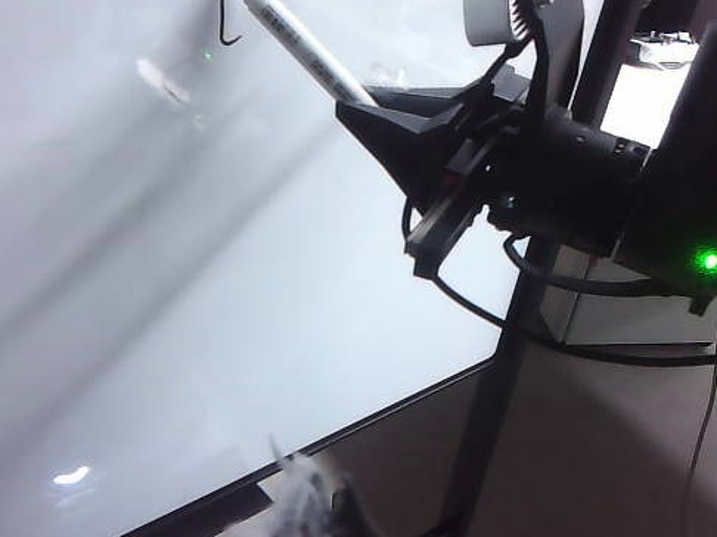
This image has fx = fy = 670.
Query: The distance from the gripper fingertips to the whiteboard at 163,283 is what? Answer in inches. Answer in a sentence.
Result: From the fingertips, the distance to the whiteboard at 163,283 comes to 14.8 inches.
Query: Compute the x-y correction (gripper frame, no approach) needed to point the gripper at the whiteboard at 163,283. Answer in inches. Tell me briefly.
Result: Move 5.7 inches to the left and 6.5 inches down.
